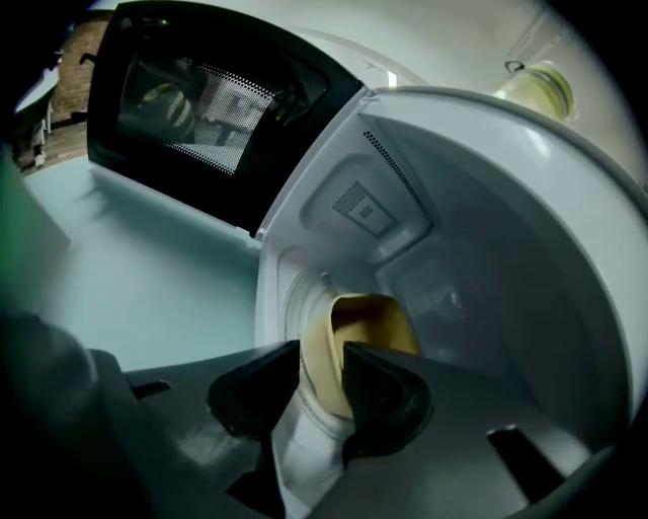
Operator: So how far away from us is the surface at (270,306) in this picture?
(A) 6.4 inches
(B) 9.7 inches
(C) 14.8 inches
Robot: (A) 6.4 inches
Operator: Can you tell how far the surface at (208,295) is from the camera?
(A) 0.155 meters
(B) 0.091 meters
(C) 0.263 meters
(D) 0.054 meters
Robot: (A) 0.155 meters
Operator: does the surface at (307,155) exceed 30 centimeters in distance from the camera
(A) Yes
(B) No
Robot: (B) No
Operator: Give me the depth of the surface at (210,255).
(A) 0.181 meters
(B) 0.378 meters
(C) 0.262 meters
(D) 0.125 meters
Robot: (A) 0.181 meters
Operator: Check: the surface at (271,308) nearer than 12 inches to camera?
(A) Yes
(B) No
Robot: (A) Yes
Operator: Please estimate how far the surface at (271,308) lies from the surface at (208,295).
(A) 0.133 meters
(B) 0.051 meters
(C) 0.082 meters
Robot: (C) 0.082 meters
